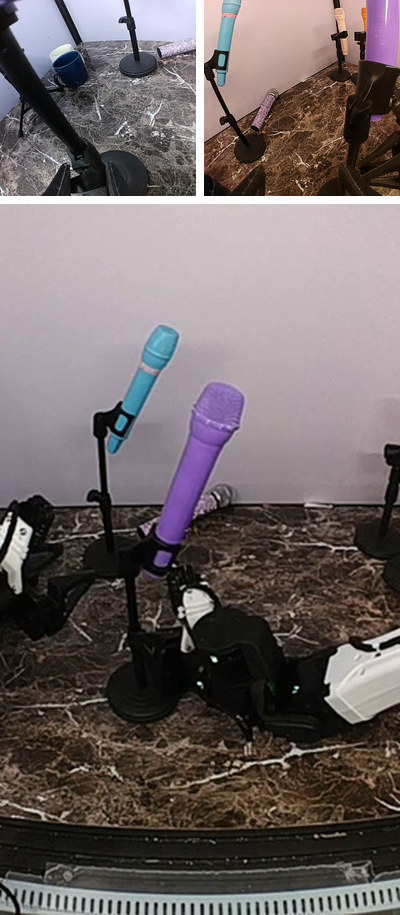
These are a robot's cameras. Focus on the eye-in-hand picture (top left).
Does the blue mug seen at (x=69, y=69) lie on the left-hand or right-hand side of the gripper?
Answer:
Hmm, left.
How far is the small tripod seen at (x=22, y=110) laterally from where the fingertips are? No need to be exact.
Answer:
Looks like 20 centimeters left.
Along the approach direction, how far must the gripper still advance to reach the small tripod seen at (x=22, y=110)? No need to be exact.
Answer:
About 27 centimeters.
How far forward of the tool tip is the blue mug seen at (x=69, y=69), along the tool axis? No need to be exact.
Answer:
Something like 31 centimeters.
